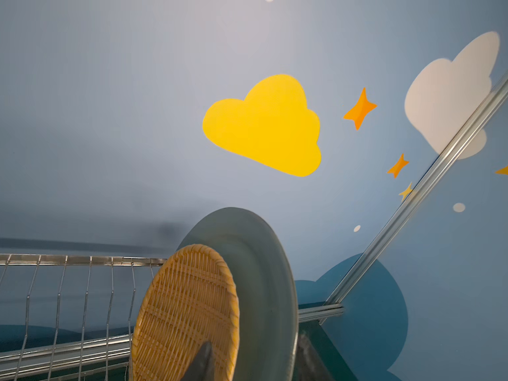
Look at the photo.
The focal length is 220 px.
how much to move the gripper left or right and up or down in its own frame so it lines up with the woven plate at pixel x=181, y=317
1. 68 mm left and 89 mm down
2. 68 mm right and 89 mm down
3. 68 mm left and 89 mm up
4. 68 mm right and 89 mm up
1
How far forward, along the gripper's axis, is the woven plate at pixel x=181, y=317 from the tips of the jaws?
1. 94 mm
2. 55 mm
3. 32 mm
1
